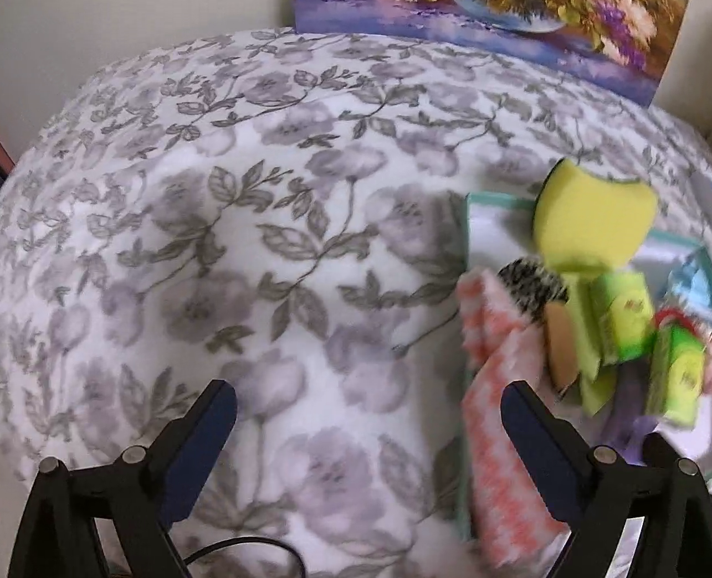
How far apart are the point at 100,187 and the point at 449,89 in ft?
1.300

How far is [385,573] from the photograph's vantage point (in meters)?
0.158

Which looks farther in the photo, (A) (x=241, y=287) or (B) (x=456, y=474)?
(A) (x=241, y=287)

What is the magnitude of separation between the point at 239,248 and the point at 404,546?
24.4 cm

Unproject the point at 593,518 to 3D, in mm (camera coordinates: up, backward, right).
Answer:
(-47, -44, 48)

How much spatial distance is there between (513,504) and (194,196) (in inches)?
13.00

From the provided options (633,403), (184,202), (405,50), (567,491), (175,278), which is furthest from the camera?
(405,50)

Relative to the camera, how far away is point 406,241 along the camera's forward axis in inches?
9.97

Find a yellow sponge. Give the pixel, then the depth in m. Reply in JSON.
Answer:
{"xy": [589, 224], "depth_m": 0.199}

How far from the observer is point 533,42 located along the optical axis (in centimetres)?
34.9

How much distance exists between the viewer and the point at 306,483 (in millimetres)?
186

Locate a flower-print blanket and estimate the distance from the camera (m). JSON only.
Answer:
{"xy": [235, 218], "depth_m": 0.267}

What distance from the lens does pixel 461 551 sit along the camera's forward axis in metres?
0.162

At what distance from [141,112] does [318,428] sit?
45.4cm

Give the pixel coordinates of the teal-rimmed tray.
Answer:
(471, 228)

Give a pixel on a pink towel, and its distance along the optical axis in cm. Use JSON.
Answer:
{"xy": [486, 426], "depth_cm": 14.8}

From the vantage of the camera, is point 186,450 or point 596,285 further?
point 596,285

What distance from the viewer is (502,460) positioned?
0.139 m

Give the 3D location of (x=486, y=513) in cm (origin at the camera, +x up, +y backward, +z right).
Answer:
(-11.3, -13.4, 6.4)

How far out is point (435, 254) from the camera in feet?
0.814

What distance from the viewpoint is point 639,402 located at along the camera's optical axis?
0.162 metres
